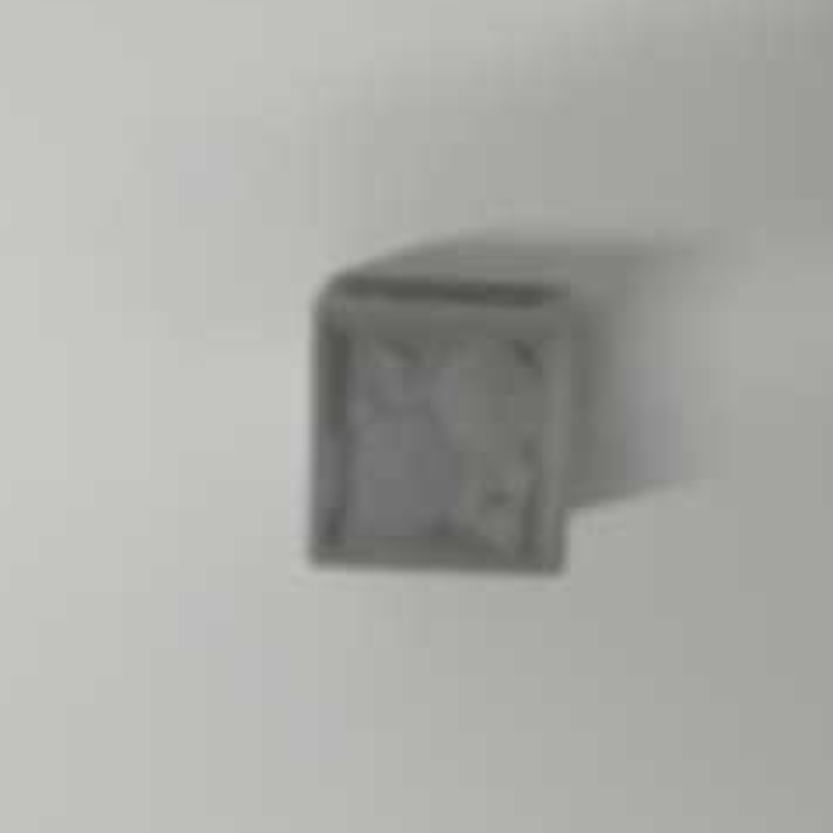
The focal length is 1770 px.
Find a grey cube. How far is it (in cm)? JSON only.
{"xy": [446, 376], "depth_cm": 35.6}
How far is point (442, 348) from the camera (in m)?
0.355
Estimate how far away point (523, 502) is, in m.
0.361
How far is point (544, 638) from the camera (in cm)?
42.2
